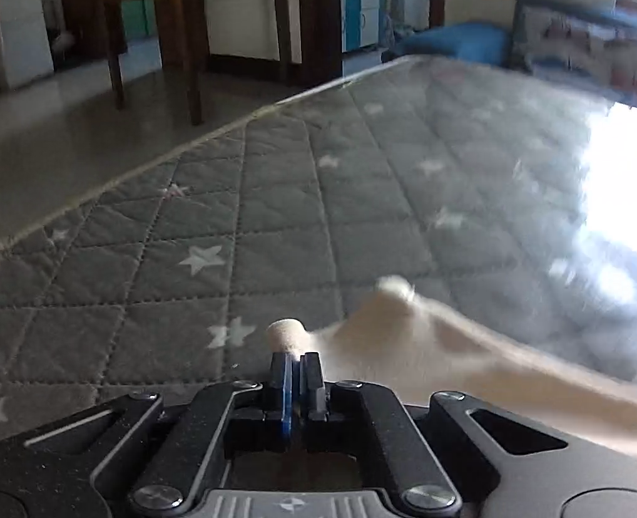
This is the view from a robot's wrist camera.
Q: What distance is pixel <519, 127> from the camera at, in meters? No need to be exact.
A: 0.42
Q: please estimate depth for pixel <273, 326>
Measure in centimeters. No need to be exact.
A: 21
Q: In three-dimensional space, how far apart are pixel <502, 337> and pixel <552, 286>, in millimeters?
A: 54
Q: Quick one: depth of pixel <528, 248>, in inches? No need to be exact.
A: 10
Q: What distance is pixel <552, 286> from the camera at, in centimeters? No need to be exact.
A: 24
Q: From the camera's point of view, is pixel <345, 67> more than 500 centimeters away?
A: no
